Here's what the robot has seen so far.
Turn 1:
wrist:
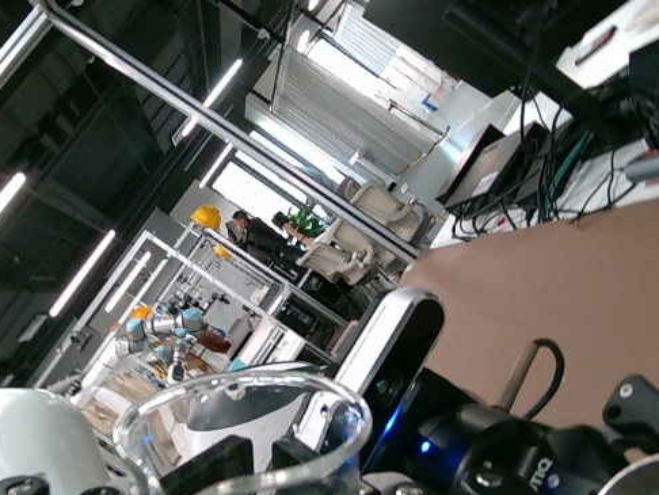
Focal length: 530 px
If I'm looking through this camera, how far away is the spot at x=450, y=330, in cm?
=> About 92.1 centimeters.
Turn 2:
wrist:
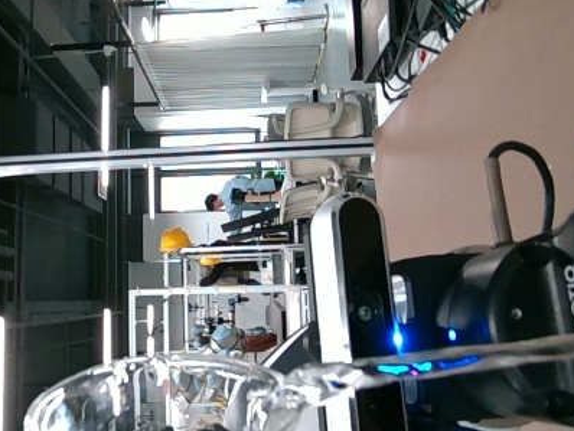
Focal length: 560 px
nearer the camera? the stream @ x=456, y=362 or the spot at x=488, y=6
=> The stream @ x=456, y=362.
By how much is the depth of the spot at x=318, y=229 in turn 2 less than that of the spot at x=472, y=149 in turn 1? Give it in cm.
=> 113.2 centimeters.
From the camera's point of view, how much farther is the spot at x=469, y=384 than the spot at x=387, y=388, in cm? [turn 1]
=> About 50.8 centimeters.
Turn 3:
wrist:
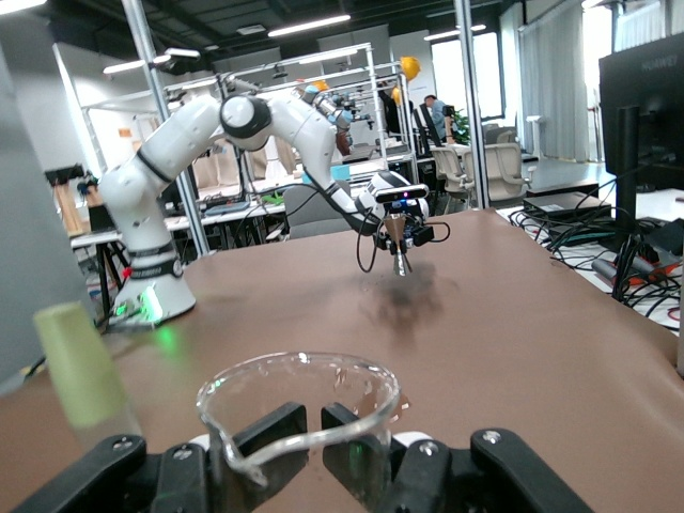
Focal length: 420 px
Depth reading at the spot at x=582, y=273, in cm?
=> About 90.0 centimeters.
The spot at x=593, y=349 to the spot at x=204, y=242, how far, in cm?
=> About 150.4 centimeters.
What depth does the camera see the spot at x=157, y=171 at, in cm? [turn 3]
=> About 100.3 centimeters.
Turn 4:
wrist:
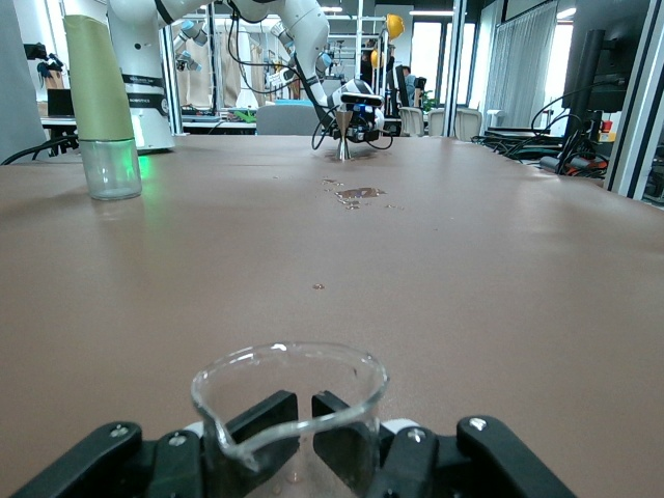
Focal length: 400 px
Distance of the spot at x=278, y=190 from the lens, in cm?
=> About 66.0 centimeters.
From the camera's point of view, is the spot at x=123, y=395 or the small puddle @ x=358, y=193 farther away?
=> The small puddle @ x=358, y=193.
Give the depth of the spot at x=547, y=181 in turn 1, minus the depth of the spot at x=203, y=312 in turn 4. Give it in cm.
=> 58.1 centimeters.
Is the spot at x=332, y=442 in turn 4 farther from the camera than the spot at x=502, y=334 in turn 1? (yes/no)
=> No.
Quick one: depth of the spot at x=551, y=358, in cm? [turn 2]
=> About 19.0 centimeters.
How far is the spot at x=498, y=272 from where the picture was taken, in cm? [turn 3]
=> About 97.9 centimeters.
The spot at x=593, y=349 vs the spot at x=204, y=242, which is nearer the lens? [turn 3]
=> The spot at x=593, y=349.
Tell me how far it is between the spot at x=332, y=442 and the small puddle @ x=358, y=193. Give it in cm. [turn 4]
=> About 56.1 centimeters.
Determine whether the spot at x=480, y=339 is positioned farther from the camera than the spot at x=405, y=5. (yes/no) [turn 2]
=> No.
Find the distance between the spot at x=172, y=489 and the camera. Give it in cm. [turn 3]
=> About 9.7 centimeters.
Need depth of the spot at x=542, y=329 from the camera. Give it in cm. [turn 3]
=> About 70.1 centimeters.
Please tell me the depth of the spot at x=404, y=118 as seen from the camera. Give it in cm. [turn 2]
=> About 111.0 centimeters.
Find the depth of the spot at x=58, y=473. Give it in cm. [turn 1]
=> About 39.1 centimeters.
